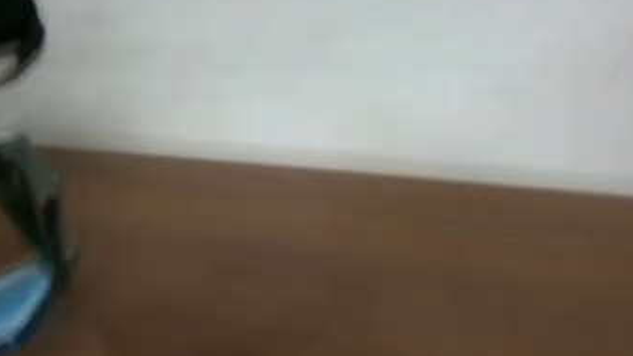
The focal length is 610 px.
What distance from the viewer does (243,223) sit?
59.9 cm

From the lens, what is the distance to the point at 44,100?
2.646ft

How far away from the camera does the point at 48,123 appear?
82.3 cm

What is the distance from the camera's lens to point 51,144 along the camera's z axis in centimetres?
81.9

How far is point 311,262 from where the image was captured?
533mm

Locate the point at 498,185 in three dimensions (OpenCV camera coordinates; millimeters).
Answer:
(179, 8, 614)

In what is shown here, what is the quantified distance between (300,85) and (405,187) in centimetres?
15.6

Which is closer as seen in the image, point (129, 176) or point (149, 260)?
point (149, 260)

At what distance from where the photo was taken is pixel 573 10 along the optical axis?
52.9 cm

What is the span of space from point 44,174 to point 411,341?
0.277m

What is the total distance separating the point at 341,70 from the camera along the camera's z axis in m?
0.634

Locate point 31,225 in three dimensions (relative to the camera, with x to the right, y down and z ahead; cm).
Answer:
(-17.2, 2.8, 35.8)

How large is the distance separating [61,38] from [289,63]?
0.304m

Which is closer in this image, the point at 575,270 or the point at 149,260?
the point at 575,270

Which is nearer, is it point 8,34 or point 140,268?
point 8,34

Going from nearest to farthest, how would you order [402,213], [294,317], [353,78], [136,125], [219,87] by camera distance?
[294,317] < [402,213] < [353,78] < [219,87] < [136,125]

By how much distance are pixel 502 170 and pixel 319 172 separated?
0.189 meters

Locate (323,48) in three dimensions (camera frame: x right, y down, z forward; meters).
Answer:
(0.006, -0.132, 0.630)

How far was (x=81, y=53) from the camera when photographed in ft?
2.440

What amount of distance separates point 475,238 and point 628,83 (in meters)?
0.186

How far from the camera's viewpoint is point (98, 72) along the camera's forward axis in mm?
749

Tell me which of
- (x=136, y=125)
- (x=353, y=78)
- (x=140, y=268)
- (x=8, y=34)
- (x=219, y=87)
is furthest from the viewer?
(x=136, y=125)

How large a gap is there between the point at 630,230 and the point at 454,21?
238 millimetres
